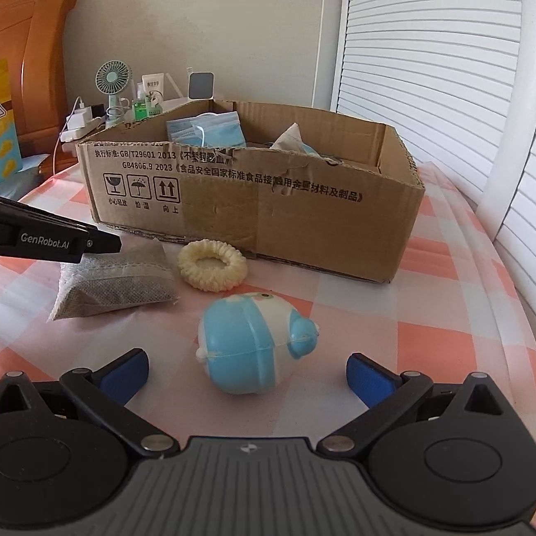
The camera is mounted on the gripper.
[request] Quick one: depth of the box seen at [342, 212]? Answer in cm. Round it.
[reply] The depth is 17 cm.
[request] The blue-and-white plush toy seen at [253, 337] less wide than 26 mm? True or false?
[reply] false
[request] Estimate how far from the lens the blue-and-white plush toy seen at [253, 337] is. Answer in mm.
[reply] The camera is 115 mm from the blue-and-white plush toy seen at [253, 337].
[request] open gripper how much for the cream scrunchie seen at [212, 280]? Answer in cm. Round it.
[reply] Something like 4 cm.
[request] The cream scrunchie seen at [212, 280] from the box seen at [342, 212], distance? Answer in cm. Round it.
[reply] Best guess: 9 cm.
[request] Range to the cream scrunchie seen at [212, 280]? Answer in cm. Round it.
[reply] It's about 18 cm away.
